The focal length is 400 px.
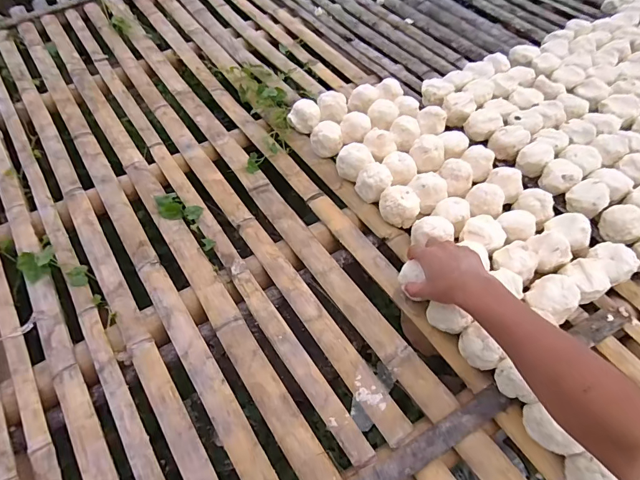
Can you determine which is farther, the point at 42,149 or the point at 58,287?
the point at 42,149

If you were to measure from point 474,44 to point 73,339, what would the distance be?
46.81 inches

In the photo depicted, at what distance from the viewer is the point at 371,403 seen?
565 millimetres

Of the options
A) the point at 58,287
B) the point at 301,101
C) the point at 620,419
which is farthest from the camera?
the point at 301,101

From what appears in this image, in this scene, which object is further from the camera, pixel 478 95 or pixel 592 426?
pixel 478 95

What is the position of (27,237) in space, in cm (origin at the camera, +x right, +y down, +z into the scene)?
(-57.7, -0.3, 76.8)

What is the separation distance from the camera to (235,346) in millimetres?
617

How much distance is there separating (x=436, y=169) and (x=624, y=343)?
1.440 feet

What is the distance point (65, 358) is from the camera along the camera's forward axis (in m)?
0.61

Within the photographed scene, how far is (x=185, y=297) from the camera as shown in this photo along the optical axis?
68.1 cm

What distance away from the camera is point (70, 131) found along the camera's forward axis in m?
0.96

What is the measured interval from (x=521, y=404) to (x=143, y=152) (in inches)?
35.04

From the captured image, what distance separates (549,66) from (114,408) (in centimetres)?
116.0

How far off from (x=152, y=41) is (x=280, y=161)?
25.56 inches

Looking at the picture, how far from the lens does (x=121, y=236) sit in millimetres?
764

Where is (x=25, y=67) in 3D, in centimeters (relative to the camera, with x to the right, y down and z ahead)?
(-82.4, -47.8, 112.6)

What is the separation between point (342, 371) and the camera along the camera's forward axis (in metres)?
0.60

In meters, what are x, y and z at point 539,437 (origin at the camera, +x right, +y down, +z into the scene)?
(0.288, 0.262, 0.510)

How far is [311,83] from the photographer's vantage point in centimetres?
105.3

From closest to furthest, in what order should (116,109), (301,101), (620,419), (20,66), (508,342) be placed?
(620,419) < (508,342) < (301,101) < (116,109) < (20,66)

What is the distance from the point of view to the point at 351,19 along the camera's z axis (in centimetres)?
123.6

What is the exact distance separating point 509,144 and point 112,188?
0.83 meters

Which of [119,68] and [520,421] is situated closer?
[520,421]
